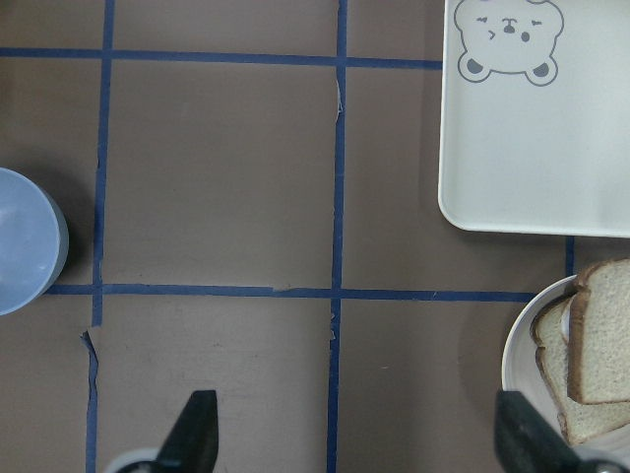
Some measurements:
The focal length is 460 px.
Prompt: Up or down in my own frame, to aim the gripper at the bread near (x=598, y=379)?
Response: Shift down.

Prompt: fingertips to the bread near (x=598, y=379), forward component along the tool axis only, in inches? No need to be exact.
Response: 11 in.

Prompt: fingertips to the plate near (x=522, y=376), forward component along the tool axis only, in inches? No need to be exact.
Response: 12 in.

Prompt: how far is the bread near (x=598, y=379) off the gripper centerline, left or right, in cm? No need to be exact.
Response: Estimate: 26 cm to the right.

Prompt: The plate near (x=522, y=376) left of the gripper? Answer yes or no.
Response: no

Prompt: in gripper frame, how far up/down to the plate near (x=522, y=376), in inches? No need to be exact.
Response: You'd move 5 in down.

